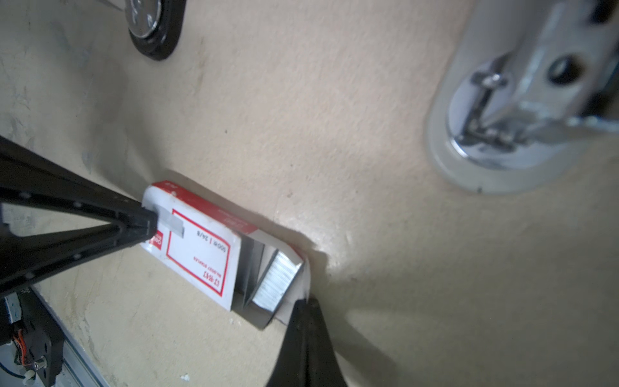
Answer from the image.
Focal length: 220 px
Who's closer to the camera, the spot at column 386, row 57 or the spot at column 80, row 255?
spot at column 386, row 57

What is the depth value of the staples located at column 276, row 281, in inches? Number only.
3.7

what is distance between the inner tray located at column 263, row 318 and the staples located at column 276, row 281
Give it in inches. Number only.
0.8

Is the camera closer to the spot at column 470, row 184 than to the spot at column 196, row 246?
yes

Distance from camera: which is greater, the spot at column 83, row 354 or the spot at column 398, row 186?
spot at column 83, row 354

